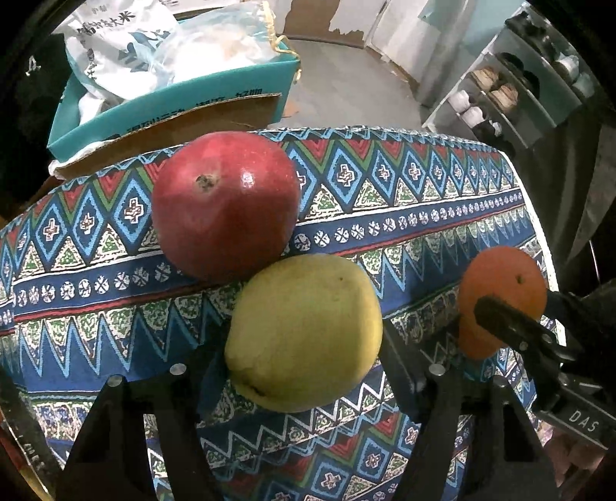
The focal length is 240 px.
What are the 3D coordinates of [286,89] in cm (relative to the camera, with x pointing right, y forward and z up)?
(-2.9, 27.5, 24.6)

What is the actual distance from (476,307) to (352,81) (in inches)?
46.07

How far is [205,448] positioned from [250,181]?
143 mm

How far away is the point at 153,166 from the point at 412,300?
20.6 cm

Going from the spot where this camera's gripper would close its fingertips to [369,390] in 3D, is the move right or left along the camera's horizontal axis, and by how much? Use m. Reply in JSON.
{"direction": "right", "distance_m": 0.042}

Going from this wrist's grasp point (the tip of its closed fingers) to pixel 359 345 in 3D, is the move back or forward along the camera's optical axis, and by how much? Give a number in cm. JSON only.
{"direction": "back", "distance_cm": 4.8}

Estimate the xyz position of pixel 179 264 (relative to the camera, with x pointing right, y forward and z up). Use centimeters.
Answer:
(-5.5, 9.2, -0.2)

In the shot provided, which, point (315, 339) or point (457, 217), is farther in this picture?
point (457, 217)

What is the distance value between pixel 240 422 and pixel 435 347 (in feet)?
0.502

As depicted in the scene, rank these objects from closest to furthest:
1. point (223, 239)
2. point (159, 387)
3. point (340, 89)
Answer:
point (159, 387) < point (223, 239) < point (340, 89)

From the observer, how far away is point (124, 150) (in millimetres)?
213

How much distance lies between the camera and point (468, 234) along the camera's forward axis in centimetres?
20.2

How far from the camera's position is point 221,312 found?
0.126 metres

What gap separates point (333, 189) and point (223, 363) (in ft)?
0.420

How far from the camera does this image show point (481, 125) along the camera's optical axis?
60.7cm

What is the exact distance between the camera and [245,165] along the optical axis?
0.266 feet

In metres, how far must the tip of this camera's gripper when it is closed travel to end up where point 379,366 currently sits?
0.065

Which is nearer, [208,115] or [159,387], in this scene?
[159,387]

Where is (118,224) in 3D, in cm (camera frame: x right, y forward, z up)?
(-11.5, 10.9, 2.1)

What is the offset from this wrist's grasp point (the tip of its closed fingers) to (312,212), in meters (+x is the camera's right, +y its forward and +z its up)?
(0.005, 0.024, 0.066)

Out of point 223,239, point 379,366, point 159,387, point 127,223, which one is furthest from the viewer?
point 379,366

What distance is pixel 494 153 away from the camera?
0.238 metres

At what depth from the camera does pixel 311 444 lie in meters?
0.116

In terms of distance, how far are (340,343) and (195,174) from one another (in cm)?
8.1

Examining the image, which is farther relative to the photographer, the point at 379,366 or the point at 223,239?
the point at 379,366

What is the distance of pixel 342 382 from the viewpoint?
81 mm

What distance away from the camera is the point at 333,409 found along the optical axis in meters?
0.128
